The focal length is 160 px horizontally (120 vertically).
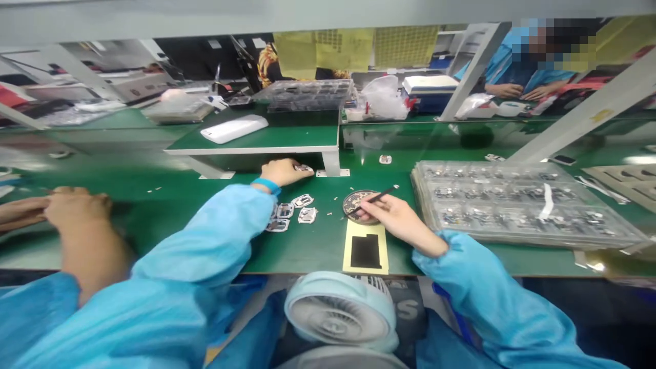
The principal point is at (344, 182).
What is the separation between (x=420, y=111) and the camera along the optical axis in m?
0.74

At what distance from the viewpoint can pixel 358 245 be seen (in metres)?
0.33

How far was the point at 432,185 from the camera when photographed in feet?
1.19

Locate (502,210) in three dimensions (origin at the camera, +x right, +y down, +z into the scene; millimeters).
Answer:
(296, 69, 299)

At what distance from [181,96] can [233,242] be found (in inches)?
47.42

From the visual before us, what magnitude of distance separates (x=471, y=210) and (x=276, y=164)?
0.44 m

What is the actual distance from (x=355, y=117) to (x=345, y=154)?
239 millimetres

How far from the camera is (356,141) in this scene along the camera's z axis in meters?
0.85

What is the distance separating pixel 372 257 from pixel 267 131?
0.47 m

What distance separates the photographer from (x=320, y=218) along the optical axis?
1.235 feet

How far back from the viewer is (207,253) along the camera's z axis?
22.7cm

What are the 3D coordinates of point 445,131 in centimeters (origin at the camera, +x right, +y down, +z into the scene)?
(54.7, -37.2, 86.1)

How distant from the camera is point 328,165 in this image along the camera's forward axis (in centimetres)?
41.6

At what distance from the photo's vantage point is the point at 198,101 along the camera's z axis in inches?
32.55

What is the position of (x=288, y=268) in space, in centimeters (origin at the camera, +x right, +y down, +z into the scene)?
(-10.5, 21.4, 30.0)

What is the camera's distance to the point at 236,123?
1.278 feet
